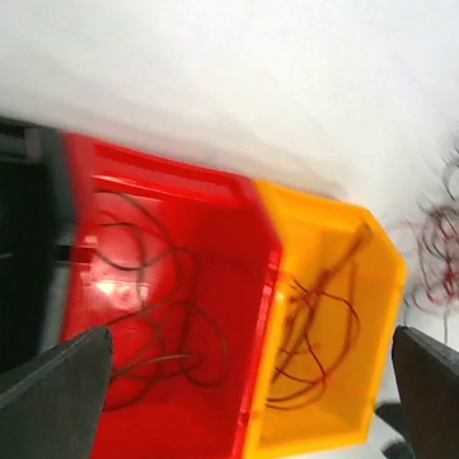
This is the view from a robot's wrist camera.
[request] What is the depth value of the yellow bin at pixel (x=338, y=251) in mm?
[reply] approximately 392 mm
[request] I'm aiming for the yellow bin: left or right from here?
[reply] right
